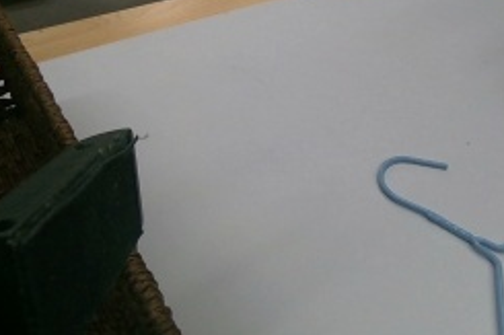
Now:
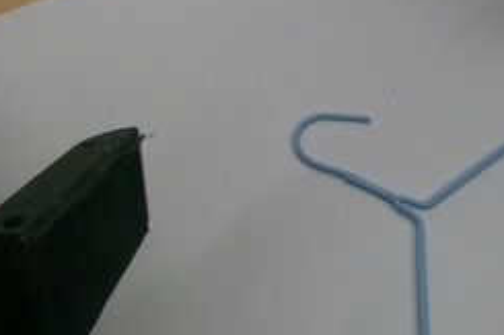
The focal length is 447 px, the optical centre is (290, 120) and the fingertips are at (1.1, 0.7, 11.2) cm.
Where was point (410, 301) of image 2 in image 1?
[492, 334]
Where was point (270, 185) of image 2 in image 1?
[358, 215]
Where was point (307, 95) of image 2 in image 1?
[389, 139]
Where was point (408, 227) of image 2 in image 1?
[486, 267]
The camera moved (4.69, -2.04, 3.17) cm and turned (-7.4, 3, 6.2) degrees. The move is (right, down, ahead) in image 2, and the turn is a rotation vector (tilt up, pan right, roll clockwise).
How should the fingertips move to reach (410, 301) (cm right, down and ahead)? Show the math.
Same point in image 1: (492, 334)
Lens distortion: small
Without the rotation = (492, 334) rotated by (7.4, -3, -6.2) degrees = (473, 243)
Disparity in x = 473 - 410 = 63 px
Pixels from centre = 473 - 290 = 183 px
Depth = (focal length * move right - pixels from centre * move ahead) / disparity = (447 * 4.69 - 183 * 3.17) / 63 = (2096.43 - 580.11) / 63 = 1516.32 / 63 = 24.1 cm
Right of the camera ~ 6.6 cm
Down from the camera ~ 9.9 cm
Offset = (right, down, depth) - fingertips = (6.6, 9.9, 24.1) - (1.1, 0.7, 11.2) = (5.5, 9.2, 12.9) cm
Between the fingers? no
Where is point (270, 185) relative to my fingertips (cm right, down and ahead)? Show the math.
Same point in image 1: (358, 215)
Lens distortion: small
Without the rotation = (358, 215) rotated by (7.4, -3, -6.2) degrees = (340, 149)
Disparity in x = 340 - 270 = 70 px
Pixels from centre = 340 - 290 = 50 px
Depth = (focal length * move right - pixels from centre * move ahead) / disparity = (447 * 4.69 - 50 * 3.17) / 70 = (2096.43 - 158.5) / 70 = 1937.93 / 70 = 27.7 cm
Right of the camera = (x - centre x) * depth / focal length = (270 - 290) * 27.7 / 447 = -1.2 cm
Down from the camera = (y - centre y) * depth / focal length = (185 - 120) * 27.7 / 447 = 4.0 cm
Offset = (right, down, depth) - fingertips = (-1.2, 4.0, 27.7) - (1.1, 0.7, 11.2) = (-2.3, 3.3, 16.5) cm
Between the fingers? no
